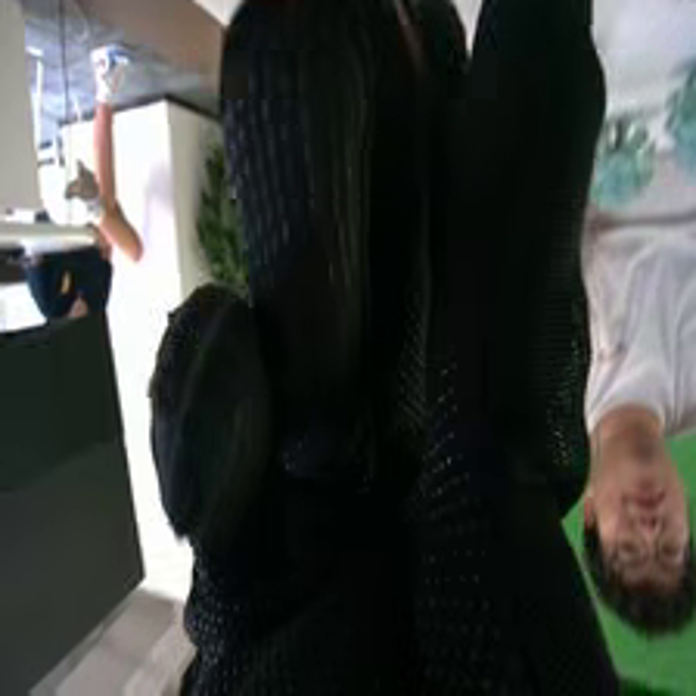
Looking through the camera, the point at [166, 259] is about 97.3 inches away.
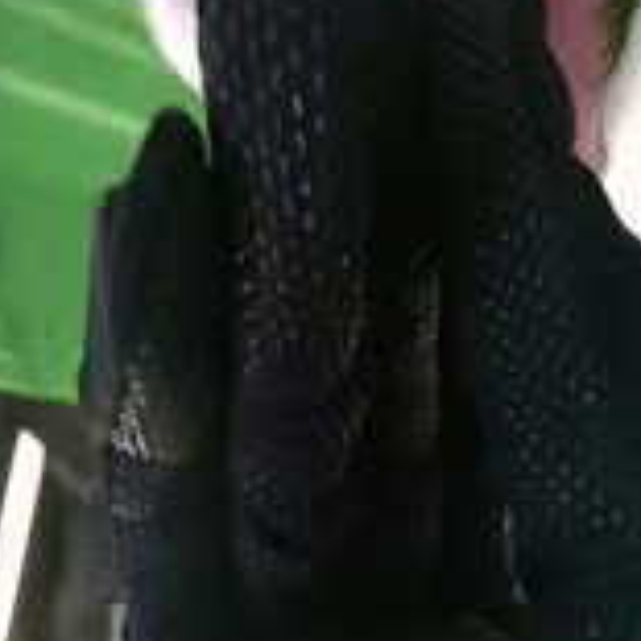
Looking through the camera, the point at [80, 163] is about 41.7 inches away.
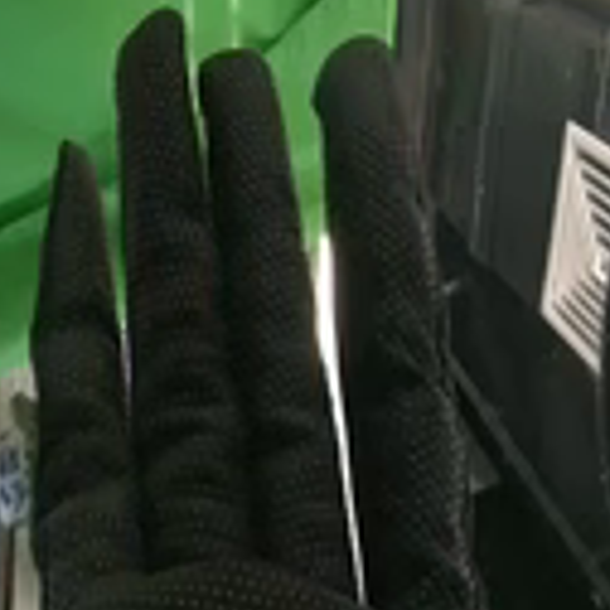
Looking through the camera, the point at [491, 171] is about 88.5 inches away.
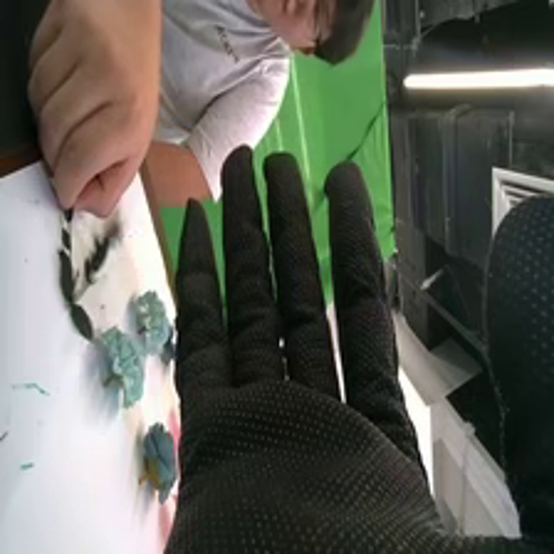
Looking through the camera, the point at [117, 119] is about 8.5 inches away.
